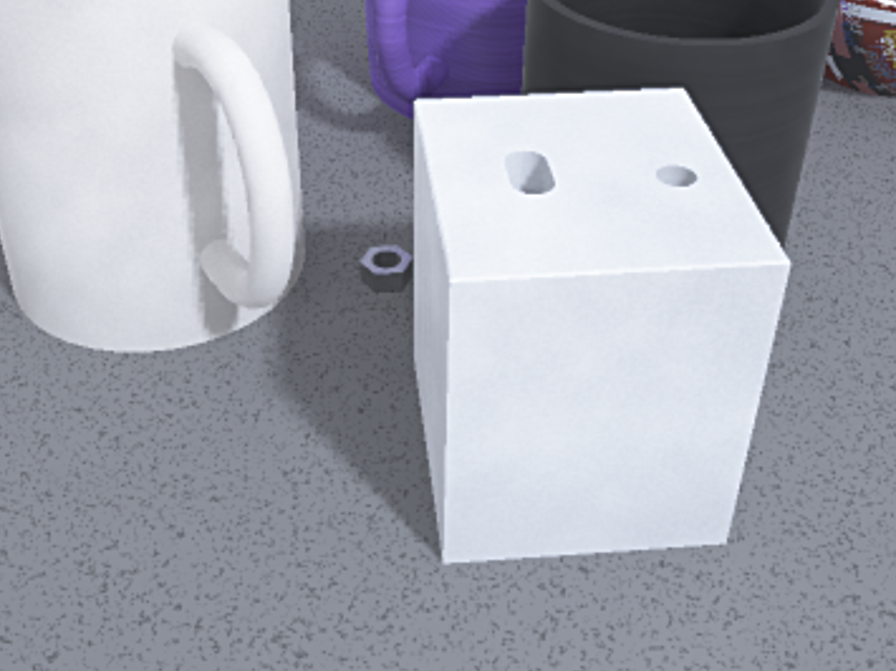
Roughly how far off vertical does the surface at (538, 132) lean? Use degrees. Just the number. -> 90
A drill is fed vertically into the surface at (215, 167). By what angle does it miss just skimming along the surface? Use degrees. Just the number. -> 0
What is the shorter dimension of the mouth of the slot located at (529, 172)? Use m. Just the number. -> 0.009
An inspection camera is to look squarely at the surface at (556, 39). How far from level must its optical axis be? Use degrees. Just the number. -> 0
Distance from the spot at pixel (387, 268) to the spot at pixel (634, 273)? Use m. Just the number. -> 0.122
